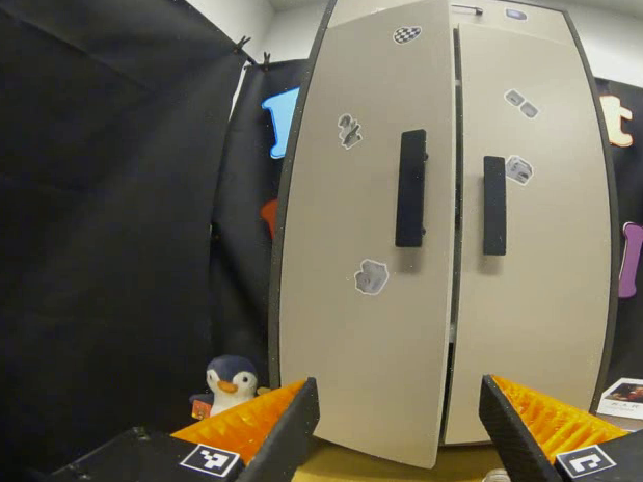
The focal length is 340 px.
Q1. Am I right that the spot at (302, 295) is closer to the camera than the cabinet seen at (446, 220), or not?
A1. No

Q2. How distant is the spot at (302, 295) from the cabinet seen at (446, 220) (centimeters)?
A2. ~22.4 centimeters

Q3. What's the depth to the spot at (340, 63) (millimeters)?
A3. ~476 millimeters

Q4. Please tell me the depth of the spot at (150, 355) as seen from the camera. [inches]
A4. ~33.6 inches

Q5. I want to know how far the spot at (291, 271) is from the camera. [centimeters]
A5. ~47.3 centimeters

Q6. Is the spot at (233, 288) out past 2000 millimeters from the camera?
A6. No

